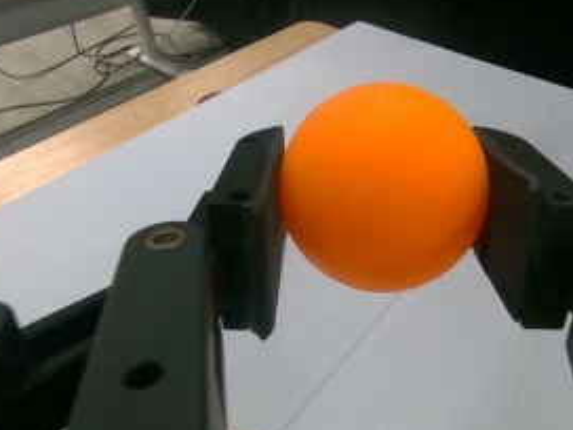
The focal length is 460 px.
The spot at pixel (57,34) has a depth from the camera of 240.6 centimetres.
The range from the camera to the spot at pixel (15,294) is 33.1 centimetres.
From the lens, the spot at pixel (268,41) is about 66.3 centimetres away.
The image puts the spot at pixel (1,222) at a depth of 38.8 centimetres.
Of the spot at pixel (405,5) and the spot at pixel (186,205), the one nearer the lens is the spot at pixel (186,205).
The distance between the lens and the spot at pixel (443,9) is 126.8 centimetres.
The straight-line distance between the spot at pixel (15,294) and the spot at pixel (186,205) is 12.8 centimetres.
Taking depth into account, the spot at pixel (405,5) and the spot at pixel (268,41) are 92.4 centimetres apart.
